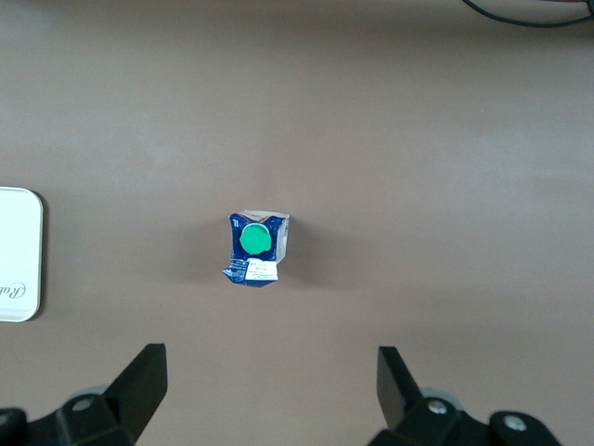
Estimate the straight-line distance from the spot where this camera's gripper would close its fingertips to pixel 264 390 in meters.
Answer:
0.49

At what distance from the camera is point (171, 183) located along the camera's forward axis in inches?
23.00

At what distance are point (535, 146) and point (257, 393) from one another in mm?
613

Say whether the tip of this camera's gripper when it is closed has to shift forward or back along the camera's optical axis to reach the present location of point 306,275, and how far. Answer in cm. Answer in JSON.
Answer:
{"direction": "forward", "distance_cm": 42.8}

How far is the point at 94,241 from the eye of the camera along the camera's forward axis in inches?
23.21

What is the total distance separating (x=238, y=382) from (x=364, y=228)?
0.33m

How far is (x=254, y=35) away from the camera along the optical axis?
1.871ft

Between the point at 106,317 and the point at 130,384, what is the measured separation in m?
0.56

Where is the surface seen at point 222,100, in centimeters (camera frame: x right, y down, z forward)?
(-12.4, -19.9, 57.6)

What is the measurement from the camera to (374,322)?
0.60 meters

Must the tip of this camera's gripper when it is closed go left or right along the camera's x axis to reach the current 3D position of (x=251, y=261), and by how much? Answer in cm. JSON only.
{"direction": "left", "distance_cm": 4.3}

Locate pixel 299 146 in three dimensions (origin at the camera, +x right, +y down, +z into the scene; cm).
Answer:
(0.0, -12.6, 58.0)

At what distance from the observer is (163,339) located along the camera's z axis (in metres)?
0.60

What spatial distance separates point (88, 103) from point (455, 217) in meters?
0.62

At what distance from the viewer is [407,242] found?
1.930 feet

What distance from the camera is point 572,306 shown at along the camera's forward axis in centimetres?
59.3

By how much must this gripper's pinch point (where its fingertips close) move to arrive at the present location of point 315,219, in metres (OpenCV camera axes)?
(0.036, -0.067, 0.423)

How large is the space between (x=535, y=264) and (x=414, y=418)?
60.6 cm

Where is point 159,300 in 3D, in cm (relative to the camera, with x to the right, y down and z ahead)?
(-23.3, 12.6, 59.5)

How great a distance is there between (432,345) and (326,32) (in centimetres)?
54.0

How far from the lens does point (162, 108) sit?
577mm

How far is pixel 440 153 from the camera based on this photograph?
58.0 cm
